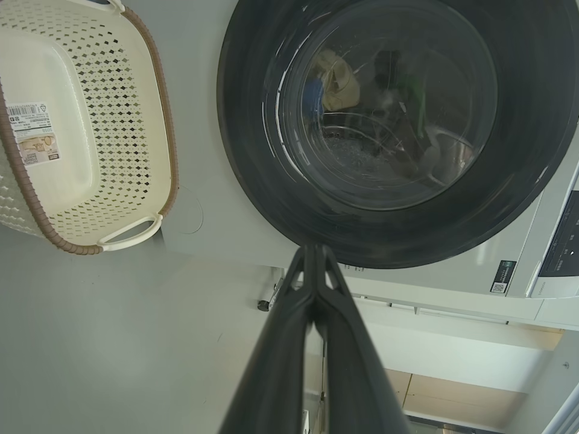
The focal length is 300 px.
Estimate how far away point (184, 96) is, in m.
0.47
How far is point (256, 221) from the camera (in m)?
0.53
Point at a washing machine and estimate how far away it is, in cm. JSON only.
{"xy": [418, 133], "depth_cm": 44.8}
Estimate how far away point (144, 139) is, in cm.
45.2
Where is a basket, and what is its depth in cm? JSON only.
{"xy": [48, 70], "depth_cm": 39.0}
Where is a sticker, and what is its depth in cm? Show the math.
Position in the image: (29, 113)
Edges: (25, 103), (41, 163)
Size in the image = sqrt((41 - 25)^2 + (163 - 103)^2) = 62 px
Real size ≈ 8.0 cm
Distance = focal length * real size / size in the image = 300 * 8.0 / 62 = 38.7 cm
